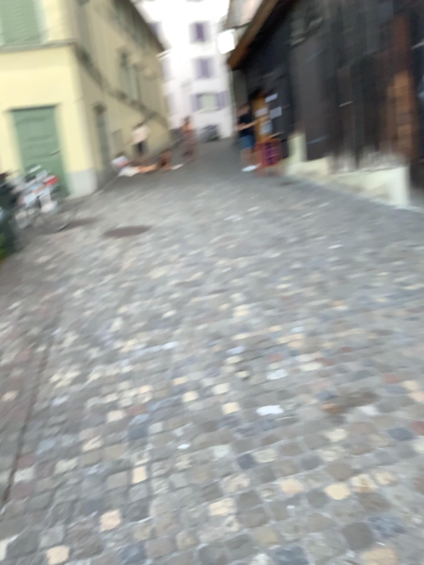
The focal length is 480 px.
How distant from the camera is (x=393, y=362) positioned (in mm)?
2615

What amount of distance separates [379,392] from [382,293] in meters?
1.46

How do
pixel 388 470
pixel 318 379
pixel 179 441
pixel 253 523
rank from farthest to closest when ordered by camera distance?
pixel 318 379, pixel 179 441, pixel 388 470, pixel 253 523

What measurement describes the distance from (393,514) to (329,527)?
0.74ft

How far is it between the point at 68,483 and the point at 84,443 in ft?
0.86

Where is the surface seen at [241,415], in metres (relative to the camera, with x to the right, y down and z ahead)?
(0.14, 0.67, 2.30)

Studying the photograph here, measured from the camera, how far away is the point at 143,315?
149 inches

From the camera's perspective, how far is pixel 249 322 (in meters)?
3.41

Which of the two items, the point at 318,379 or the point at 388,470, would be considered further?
the point at 318,379

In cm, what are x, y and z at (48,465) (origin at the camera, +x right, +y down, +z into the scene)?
(-73, 85, 212)

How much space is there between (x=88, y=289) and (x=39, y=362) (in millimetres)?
1536

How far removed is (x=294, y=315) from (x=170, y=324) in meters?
0.91

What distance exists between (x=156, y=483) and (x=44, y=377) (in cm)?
135

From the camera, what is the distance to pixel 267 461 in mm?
1950

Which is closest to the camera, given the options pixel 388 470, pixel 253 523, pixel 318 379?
pixel 253 523

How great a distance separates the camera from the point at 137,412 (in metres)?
2.43

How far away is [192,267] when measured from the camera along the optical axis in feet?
16.3

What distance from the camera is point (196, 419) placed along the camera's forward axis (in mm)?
2311

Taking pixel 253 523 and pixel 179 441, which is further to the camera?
pixel 179 441

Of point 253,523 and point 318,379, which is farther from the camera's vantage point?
point 318,379

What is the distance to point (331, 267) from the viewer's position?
4.45 meters

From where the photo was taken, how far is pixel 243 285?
167 inches

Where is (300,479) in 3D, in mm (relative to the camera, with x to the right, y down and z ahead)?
(343, 780, 1828)
